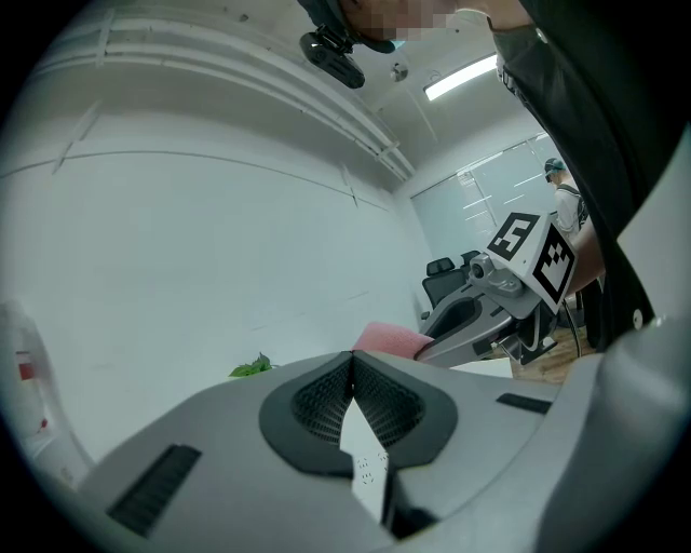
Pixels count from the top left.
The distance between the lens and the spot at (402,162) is 94.0 in.
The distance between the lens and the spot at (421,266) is 112.1 in.
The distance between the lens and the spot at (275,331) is 33.3 in.
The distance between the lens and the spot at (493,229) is 81.3 in.
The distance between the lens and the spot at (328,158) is 75.2 in.
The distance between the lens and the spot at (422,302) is 98.1 in.
